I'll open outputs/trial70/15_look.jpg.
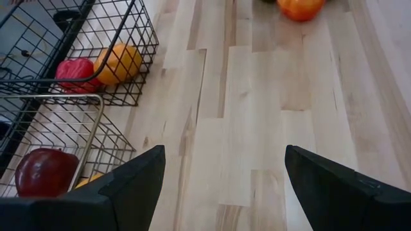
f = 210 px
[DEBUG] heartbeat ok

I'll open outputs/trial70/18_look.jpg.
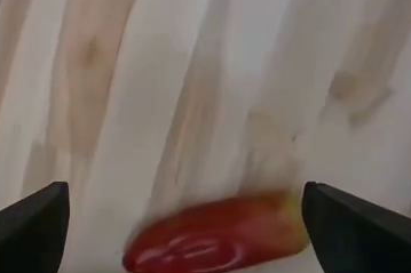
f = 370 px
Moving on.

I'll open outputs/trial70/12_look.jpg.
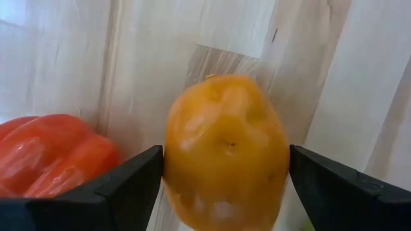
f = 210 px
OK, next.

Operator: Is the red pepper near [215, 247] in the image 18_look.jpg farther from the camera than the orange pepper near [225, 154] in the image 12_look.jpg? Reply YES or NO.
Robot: YES
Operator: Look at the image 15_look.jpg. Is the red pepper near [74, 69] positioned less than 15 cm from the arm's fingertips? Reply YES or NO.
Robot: NO
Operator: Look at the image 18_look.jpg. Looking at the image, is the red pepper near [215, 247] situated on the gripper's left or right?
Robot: right
